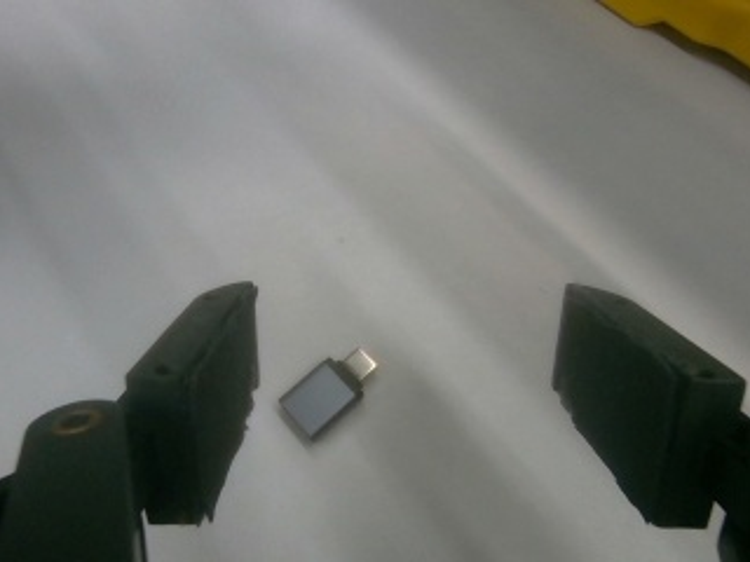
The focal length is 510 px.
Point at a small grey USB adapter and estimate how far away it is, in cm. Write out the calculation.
Position in the image: (324, 394)
Edges: (295, 420), (367, 357)
Apparent size = √((367 − 295)² + (420 − 357)²) = 96 px
True size ≈ 2.7 cm
Distance = focal length × true size / apparent size = 510 × 2.7 / 96 = 14.3 cm
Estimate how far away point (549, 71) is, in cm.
19.7
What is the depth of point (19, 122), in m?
0.18
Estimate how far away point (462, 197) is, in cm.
17.1
